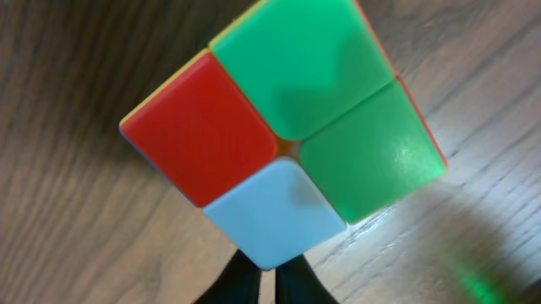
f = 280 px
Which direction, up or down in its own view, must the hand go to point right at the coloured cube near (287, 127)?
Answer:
up
